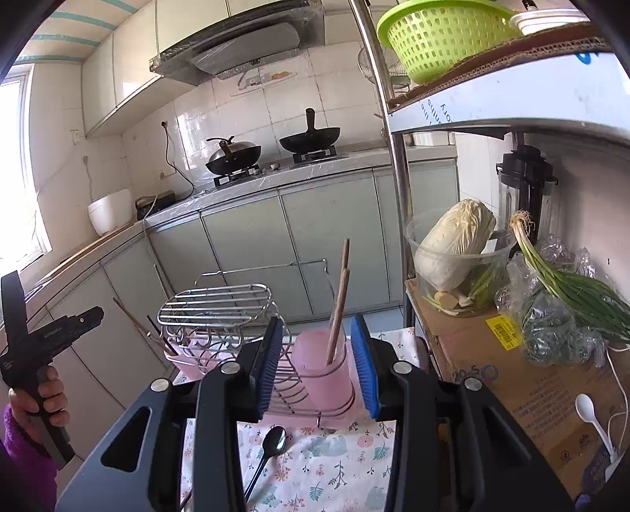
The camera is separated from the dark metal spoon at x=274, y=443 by 286 mm.
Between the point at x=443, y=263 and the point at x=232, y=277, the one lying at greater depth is the point at x=232, y=277.
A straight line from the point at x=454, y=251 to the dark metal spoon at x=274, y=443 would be 440 mm long.
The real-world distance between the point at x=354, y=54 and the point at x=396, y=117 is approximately 1258 mm.
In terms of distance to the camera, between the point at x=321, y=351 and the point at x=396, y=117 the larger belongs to the point at x=396, y=117.
